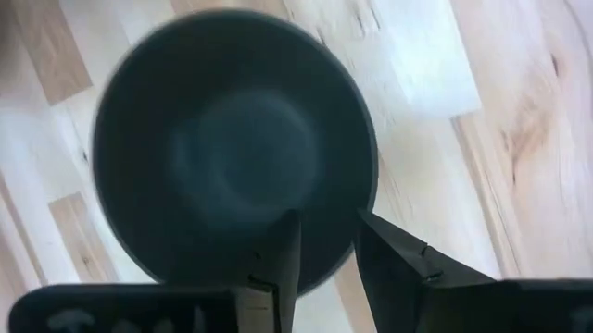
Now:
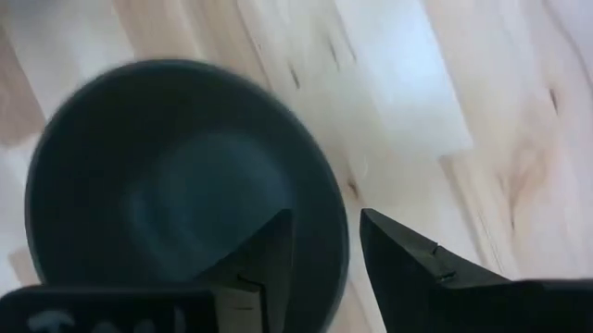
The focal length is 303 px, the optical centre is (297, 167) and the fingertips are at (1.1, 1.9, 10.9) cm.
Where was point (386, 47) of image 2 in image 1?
[408, 19]
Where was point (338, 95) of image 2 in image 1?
[362, 61]
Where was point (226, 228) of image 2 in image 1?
[255, 180]
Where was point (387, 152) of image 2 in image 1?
[405, 114]
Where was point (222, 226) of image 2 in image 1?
[252, 178]
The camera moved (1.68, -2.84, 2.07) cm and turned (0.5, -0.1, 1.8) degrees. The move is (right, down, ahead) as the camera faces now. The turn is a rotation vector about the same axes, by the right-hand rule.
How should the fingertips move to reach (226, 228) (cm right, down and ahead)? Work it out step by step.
In image 1: (255, 180)
Lens distortion: small
With the camera's turn undone = (255, 180) rotated by (-0.5, 0.1, -1.8) degrees = (256, 184)
Disparity in y = 184 − 228 = -44 px
Pixels from centre = 184 − 167 = 17 px
Depth = (focal length × move down − pixels from centre × move ahead) / disparity = (303 × (-2.84) − 17 × 2.07) / (-44) = (-860.52 − 35.19) / (-44) = -895.71 / (-44) = 20.4 cm
Right of the camera = (x − centre x) × depth / focal length = (226 − 297) × 20.4 / 303 = -4.8 cm
Down from the camera = (y − centre y) × depth / focal length = (228 − 167) × 20.4 / 303 = 4.1 cm
From the fingertips = (right, down, depth) − fingertips = (-4.8, 4.1, 20.4) − (1.1, 1.9, 10.9) = (-5.9, 2.2, 9.5) cm
Would closing now pinch that exact spot? no
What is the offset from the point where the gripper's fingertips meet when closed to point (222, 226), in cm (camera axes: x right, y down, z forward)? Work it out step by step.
In image 1: (252, 178)
Lens distortion: small
With the camera's turn undone = (252, 178) rotated by (-0.5, 0.1, -1.8) degrees = (253, 182)
Disparity in y = 182 − 226 = -44 px
Pixels from centre = 182 − 167 = 15 px
Depth = (focal length × move down − pixels from centre × move ahead) / disparity = (303 × (-2.84) − 15 × 2.07) / (-44) = (-860.52 − 31.05) / (-44) = -891.57 / (-44) = 20.3 cm
Right of the camera = (x − centre x) × depth / focal length = (222 − 297) × 20.3 / 303 = -5.0 cm
Down from the camera = (y − centre y) × depth / focal length = (226 − 167) × 20.3 / 303 = 4.0 cm
From the fingertips = (right, down, depth) − fingertips = (-5.0, 4.0, 20.3) − (1.1, 1.9, 10.9) = (-6.1, 2.1, 9.4) cm
Would closing now pinch that exact spot? no
